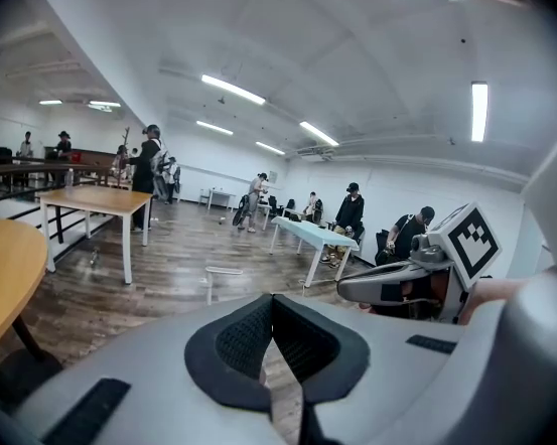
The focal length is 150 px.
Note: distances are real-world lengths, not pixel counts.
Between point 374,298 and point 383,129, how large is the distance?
184.89 inches

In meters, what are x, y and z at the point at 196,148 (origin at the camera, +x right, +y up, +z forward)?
(-3.136, 2.876, 5.080)

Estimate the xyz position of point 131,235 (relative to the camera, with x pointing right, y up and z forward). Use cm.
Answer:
(-233.5, -21.2, 183.1)

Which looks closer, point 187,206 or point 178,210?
point 178,210

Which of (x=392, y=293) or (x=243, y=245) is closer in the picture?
(x=392, y=293)

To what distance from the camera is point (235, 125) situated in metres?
4.820

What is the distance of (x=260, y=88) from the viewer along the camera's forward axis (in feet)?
9.433

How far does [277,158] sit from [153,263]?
6359 mm

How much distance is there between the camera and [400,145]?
10.033ft

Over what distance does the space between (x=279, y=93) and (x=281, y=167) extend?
3.868 meters

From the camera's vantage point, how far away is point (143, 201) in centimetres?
128.8

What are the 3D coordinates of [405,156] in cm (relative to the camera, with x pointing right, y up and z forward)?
(299.4, 152.9, 284.2)

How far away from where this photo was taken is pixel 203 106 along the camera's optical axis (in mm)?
3754

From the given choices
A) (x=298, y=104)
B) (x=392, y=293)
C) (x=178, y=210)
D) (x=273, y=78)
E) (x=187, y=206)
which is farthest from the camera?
(x=187, y=206)

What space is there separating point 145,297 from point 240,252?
169.0 centimetres

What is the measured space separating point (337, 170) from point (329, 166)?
42.2cm

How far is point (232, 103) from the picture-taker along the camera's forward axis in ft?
11.637

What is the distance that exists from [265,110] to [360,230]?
13.786ft

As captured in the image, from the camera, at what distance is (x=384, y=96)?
217.3 centimetres

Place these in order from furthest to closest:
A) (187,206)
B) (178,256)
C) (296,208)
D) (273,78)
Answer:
1. (296,208)
2. (187,206)
3. (273,78)
4. (178,256)

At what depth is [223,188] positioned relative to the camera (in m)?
5.922

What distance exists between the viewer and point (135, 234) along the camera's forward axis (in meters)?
1.906

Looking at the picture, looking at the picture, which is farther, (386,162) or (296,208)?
(296,208)
